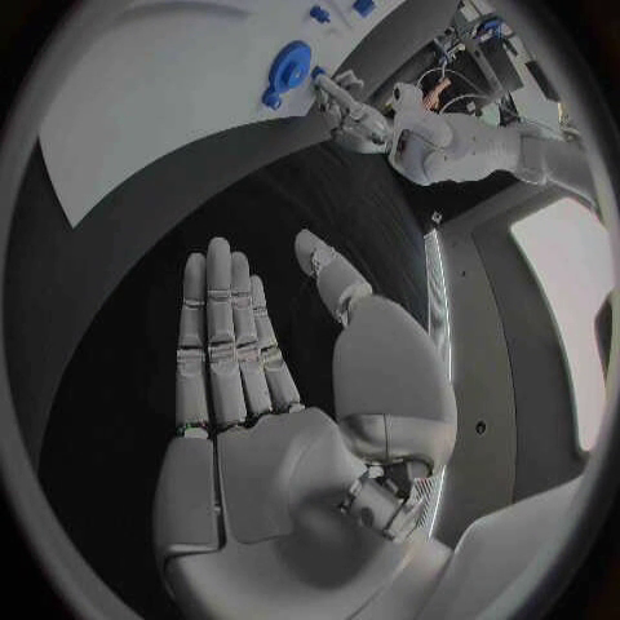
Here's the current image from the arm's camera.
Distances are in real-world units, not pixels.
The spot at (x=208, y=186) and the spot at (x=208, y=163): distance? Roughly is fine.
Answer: roughly 5 centimeters
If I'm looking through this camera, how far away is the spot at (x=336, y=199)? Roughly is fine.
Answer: roughly 111 centimeters
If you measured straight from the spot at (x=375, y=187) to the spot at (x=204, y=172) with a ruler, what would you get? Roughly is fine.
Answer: roughly 187 centimeters
